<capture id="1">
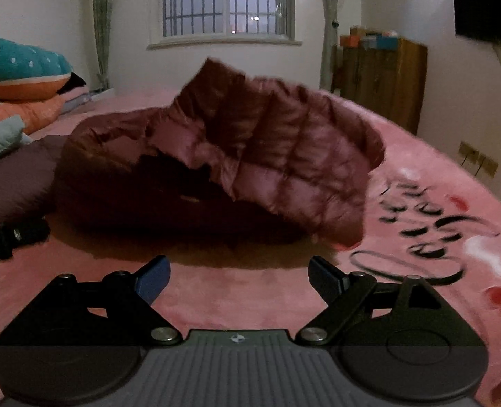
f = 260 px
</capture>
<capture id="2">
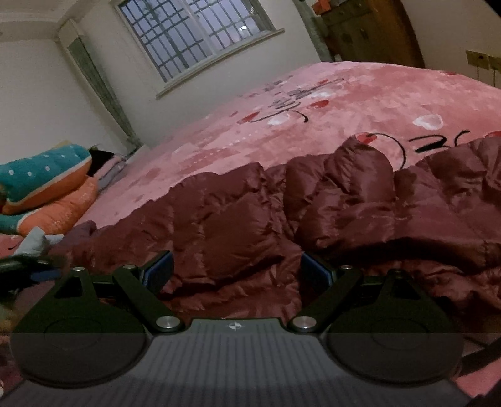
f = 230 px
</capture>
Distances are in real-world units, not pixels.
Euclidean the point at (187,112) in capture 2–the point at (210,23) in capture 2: 102 centimetres.
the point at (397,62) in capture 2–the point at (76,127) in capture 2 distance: 283 centimetres.
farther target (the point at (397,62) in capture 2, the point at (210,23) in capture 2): The point at (210,23) in capture 2.
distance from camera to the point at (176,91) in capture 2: 206 centimetres.
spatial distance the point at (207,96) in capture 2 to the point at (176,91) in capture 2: 33 centimetres.
